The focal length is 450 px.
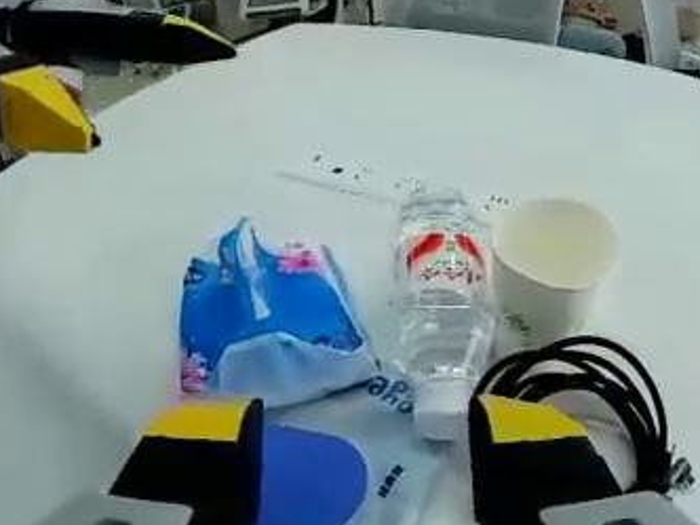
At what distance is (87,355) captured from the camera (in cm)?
32.1

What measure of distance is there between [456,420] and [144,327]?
262 mm

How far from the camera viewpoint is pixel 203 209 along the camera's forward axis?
0.50 m

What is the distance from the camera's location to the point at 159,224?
476 millimetres

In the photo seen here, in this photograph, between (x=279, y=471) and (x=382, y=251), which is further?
(x=382, y=251)

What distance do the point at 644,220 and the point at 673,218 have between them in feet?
0.18

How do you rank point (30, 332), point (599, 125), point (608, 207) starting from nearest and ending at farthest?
1. point (30, 332)
2. point (608, 207)
3. point (599, 125)

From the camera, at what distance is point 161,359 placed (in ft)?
1.06

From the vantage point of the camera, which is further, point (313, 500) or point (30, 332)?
point (30, 332)

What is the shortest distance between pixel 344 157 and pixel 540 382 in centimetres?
42.5

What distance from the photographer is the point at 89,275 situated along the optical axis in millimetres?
402

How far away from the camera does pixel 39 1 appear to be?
0.617 feet

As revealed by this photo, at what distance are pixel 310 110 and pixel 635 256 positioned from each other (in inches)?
22.76

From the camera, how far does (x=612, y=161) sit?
1.946 feet

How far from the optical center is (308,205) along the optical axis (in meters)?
0.50

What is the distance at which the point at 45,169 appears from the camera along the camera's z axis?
60.4 centimetres

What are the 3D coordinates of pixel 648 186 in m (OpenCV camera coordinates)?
(0.429, -0.095, 0.530)

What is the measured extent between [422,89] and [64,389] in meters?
0.81

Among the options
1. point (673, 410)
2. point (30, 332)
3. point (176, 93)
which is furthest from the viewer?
point (176, 93)

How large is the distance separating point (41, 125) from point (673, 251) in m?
0.57

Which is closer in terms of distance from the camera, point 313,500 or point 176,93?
point 313,500

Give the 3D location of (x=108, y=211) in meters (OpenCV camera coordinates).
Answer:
(-0.302, -0.055, 0.496)

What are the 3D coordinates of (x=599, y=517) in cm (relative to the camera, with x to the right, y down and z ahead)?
(4.1, 4.4, 5.7)
